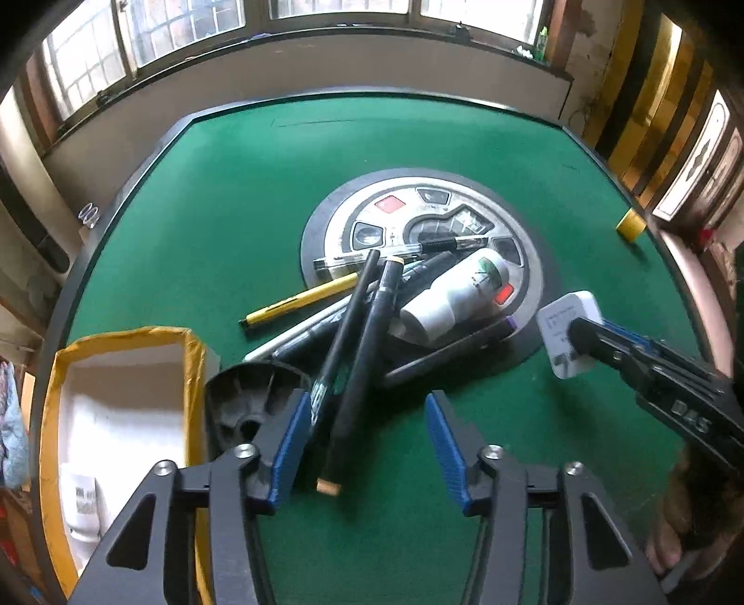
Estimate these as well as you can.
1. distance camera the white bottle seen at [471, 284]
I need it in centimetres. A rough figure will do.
17cm
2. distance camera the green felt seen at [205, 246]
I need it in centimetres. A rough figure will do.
23cm
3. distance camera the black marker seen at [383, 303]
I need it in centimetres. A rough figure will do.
17cm
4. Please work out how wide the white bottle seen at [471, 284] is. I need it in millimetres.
32mm
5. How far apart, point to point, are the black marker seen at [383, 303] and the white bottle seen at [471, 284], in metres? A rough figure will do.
0.06m
